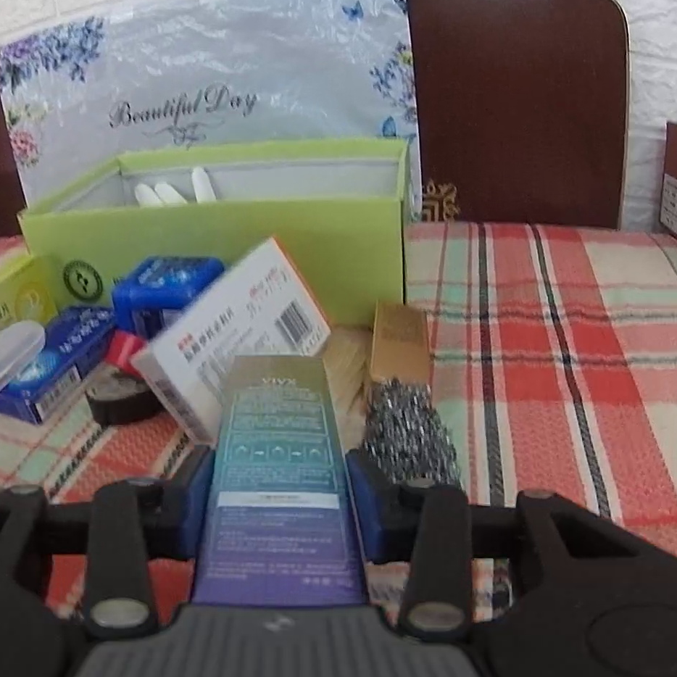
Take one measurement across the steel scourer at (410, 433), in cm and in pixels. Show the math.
Real size ≈ 3.6 cm
Edge pixels: (363, 432), (449, 434)
Size in the image = sqrt((449 - 363)^2 + (434 - 432)^2) = 86 px
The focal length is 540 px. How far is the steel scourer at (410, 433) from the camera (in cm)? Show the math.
Depth = focal length * real size / size in the image = 540 * 3.6 / 86 = 22.6 cm
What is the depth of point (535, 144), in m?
0.448
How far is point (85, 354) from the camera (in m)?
0.332
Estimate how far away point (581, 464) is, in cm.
22.2
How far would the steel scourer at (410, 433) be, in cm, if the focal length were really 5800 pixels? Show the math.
Depth = focal length * real size / size in the image = 5800 * 3.6 / 86 = 242.8 cm
